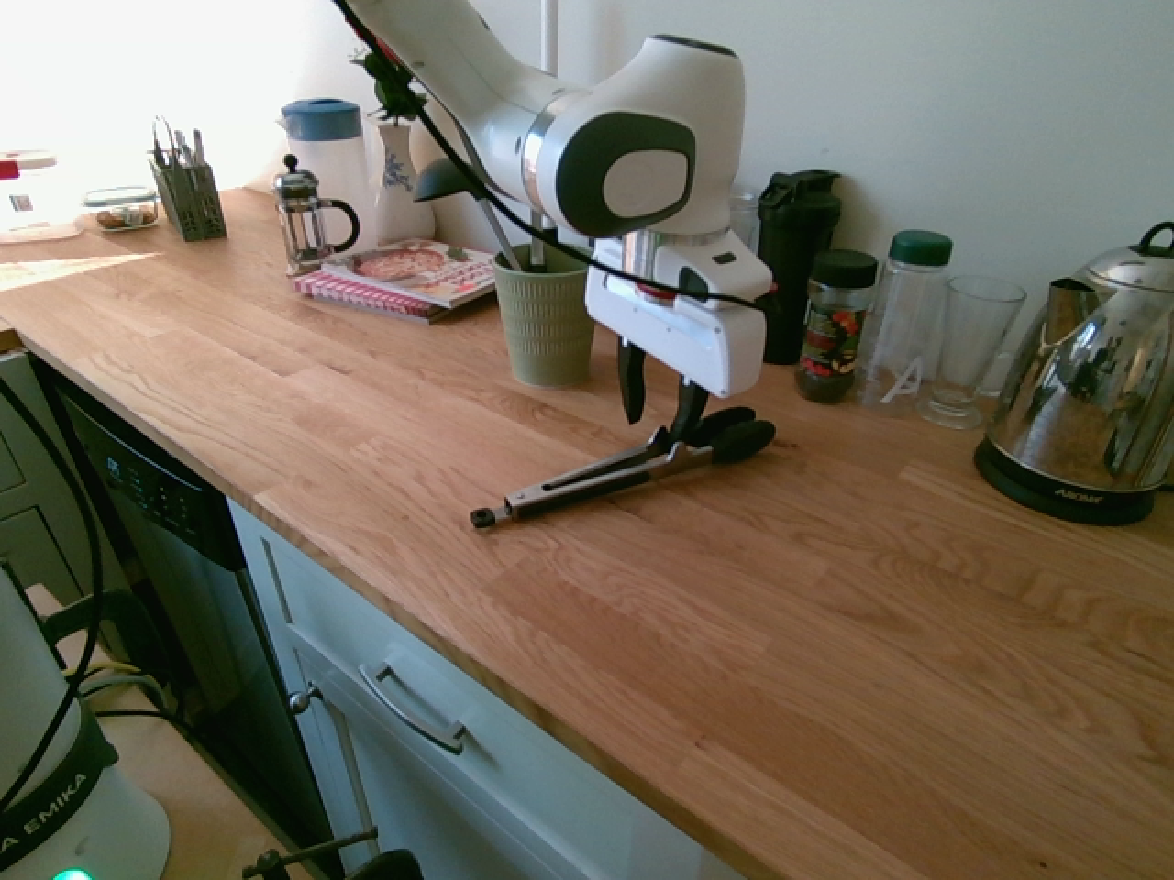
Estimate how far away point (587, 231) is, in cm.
51.1
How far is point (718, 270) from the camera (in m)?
0.558
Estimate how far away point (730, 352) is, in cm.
56.9
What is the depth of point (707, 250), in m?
0.571
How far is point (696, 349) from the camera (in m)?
0.605
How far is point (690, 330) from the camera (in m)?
0.607
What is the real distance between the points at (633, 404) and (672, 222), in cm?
21.9
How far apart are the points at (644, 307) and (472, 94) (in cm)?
22.2
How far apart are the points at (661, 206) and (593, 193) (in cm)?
5.5
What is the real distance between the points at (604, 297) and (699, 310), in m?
0.139
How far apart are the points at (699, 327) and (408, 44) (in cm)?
29.4
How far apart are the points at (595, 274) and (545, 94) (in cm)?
19.6
